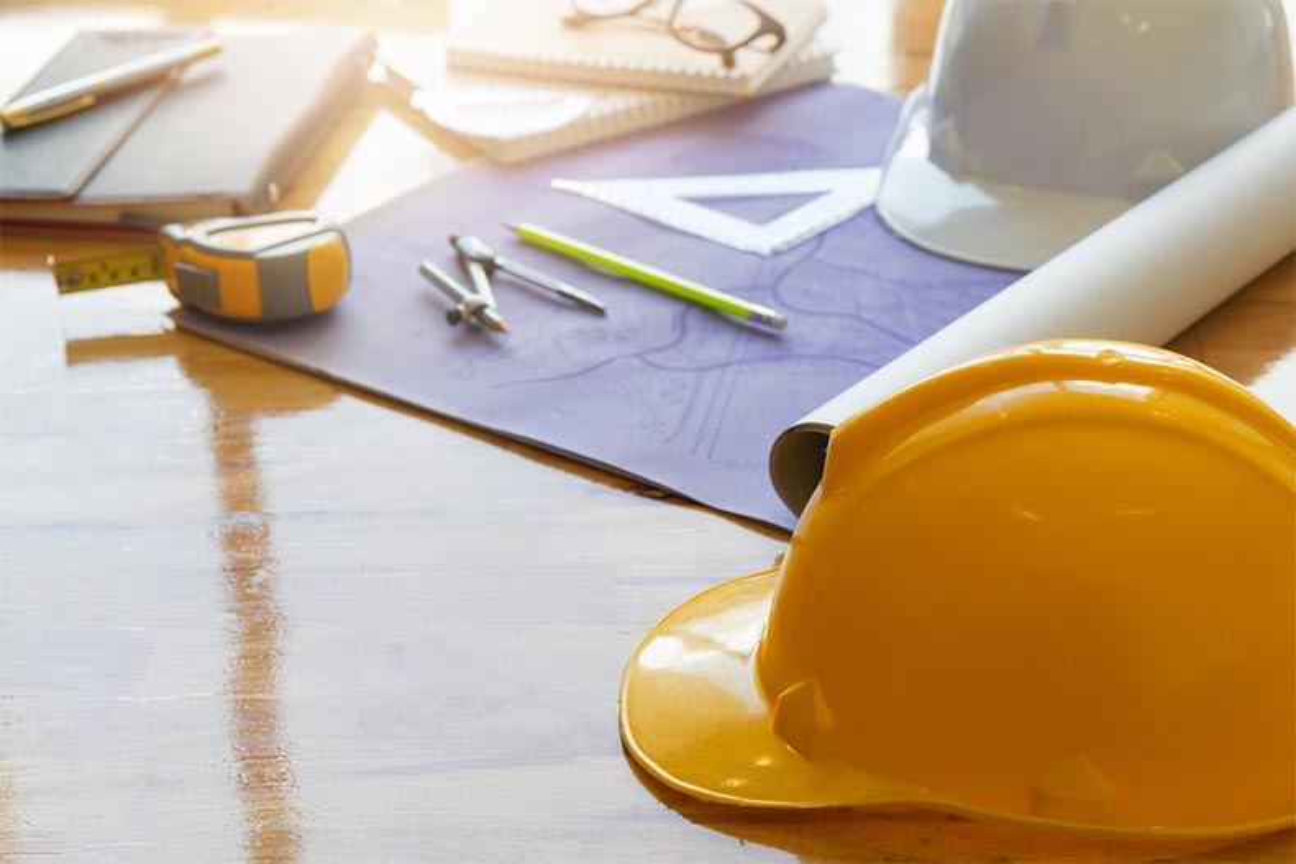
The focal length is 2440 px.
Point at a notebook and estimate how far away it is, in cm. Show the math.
Location: (586, 105)
Edge pixels: (406, 99), (829, 76)
Apparent size = √((829 - 406)² + (99 - 76)²) = 424 px
Real size ≈ 27.8 cm
Depth = focal length × real size / apparent size = 2440 × 27.8 / 424 = 160.0 cm
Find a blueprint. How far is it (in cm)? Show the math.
Location: (647, 340)
Edge pixels: (187, 327), (1014, 274)
Apparent size = √((1014 - 187)² + (327 - 274)²) = 829 px
Real size ≈ 45.2 cm
Depth = focal length × real size / apparent size = 2440 × 45.2 / 829 = 133.0 cm
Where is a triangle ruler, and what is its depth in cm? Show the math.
Location: (730, 227)
Edge pixels: (553, 184), (871, 204)
Apparent size = √((871 - 553)² + (204 - 184)²) = 319 px
Real size ≈ 19.3 cm
Depth = focal length × real size / apparent size = 2440 × 19.3 / 319 = 147.6 cm
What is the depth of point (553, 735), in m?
1.058
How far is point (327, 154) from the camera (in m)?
1.571
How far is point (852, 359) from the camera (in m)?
1.292
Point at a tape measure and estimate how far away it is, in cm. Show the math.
Location: (233, 266)
Edge pixels: (56, 269), (348, 263)
Apparent size = √((348 - 56)² + (269 - 263)²) = 292 px
Real size ≈ 15.9 cm
Depth = focal length × real size / apparent size = 2440 × 15.9 / 292 = 132.9 cm
